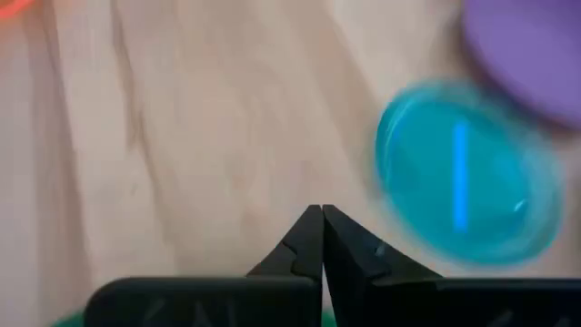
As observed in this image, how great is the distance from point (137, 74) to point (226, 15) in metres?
0.10

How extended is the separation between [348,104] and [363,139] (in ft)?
0.11

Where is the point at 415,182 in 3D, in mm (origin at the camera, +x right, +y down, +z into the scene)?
(98, 15, 231)

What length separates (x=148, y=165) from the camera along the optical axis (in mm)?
205

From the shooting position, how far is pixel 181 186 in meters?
0.20

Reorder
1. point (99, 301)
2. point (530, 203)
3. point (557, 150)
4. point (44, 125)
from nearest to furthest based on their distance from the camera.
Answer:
point (99, 301), point (44, 125), point (530, 203), point (557, 150)

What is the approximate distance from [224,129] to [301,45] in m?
0.11

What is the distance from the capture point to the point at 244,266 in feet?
0.62

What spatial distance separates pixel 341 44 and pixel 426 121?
0.10m

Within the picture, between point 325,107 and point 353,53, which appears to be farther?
point 353,53

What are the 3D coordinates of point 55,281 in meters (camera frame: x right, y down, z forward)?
(-0.137, 0.069, 0.171)

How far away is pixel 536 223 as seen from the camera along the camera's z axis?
0.754ft

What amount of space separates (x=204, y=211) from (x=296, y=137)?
89mm

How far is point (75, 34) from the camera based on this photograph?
234mm

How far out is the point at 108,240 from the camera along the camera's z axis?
18.3 centimetres

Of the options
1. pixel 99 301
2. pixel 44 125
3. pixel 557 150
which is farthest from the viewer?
pixel 557 150

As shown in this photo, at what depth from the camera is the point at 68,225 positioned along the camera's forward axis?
0.599 feet

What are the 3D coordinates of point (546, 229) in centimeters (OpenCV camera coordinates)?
(20.1, 5.1, 22.8)

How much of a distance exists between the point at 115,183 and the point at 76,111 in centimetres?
6.4

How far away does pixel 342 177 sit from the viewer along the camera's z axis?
22.5cm

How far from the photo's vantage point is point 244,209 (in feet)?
0.67

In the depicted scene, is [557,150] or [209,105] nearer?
[209,105]
